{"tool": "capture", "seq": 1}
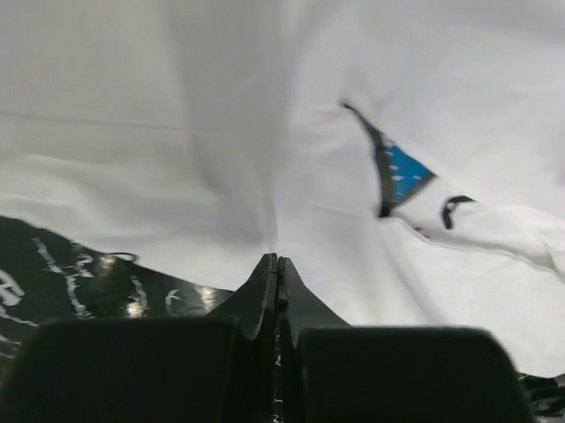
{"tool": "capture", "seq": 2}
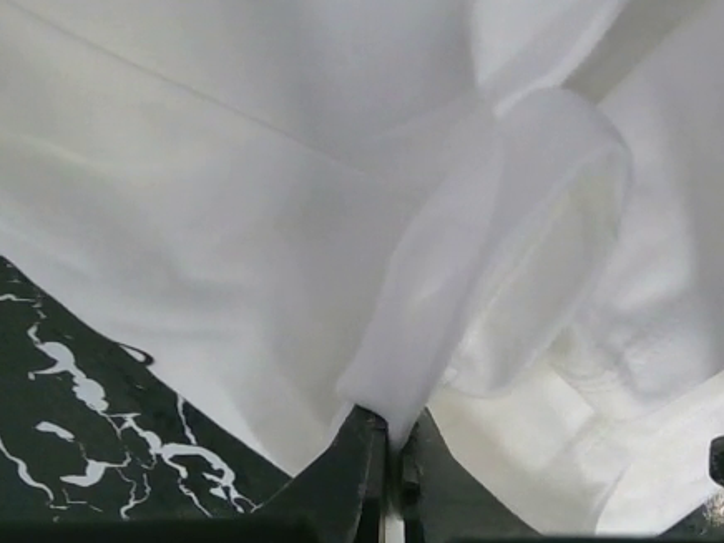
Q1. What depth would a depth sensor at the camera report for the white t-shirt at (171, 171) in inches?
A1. 6.7 in

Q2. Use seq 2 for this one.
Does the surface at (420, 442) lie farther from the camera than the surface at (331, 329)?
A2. no

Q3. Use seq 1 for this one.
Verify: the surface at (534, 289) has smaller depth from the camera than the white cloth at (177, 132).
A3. no

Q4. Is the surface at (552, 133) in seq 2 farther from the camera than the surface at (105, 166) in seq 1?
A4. yes

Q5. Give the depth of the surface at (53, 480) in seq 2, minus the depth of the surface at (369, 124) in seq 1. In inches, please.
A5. 3.3 in

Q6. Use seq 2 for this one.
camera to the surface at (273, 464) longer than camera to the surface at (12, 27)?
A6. yes

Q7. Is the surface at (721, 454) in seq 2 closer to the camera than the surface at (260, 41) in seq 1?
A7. no

